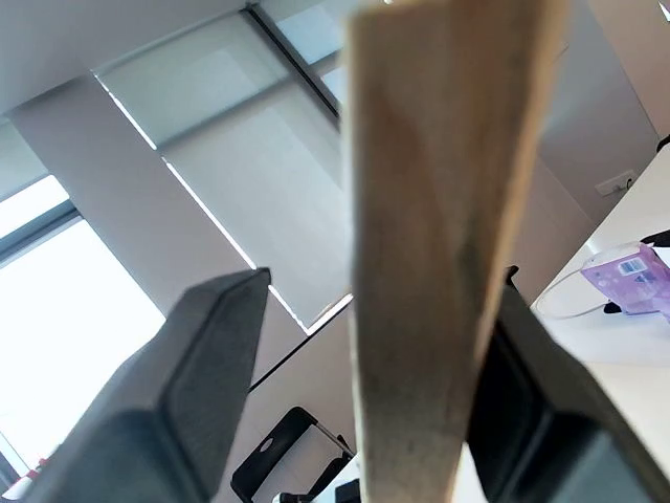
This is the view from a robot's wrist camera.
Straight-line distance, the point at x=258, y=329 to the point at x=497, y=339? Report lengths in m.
0.060 metres
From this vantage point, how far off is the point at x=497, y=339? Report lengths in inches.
2.5 inches
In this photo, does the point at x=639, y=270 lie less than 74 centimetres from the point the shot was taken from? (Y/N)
Y
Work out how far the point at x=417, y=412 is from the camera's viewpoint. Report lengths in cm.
6.8 centimetres
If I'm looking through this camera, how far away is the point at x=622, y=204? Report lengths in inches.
37.9 inches
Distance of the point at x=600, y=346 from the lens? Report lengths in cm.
55.5 centimetres
